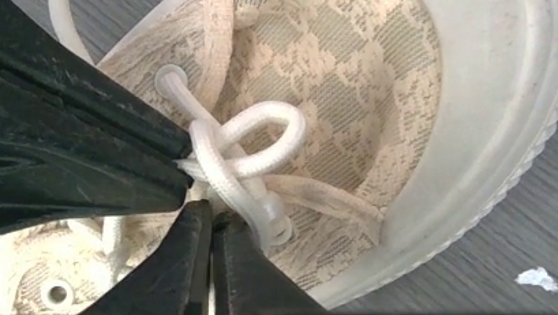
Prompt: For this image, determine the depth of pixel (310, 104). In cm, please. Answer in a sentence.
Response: The z-distance from the camera to pixel (310, 104) is 15.3 centimeters.

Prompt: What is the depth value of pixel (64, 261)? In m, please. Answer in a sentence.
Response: The range from the camera to pixel (64, 261) is 0.147 meters.

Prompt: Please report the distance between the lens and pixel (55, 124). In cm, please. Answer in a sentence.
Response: The distance between the lens and pixel (55, 124) is 10.3 centimeters.

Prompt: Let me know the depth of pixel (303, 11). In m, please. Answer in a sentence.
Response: Seen from the camera, pixel (303, 11) lies at a depth of 0.143 meters.

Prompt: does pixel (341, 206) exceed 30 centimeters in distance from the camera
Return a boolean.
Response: false

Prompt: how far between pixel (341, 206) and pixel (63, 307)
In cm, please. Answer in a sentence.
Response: The estimated distance from pixel (63, 307) to pixel (341, 206) is 7.7 centimeters.

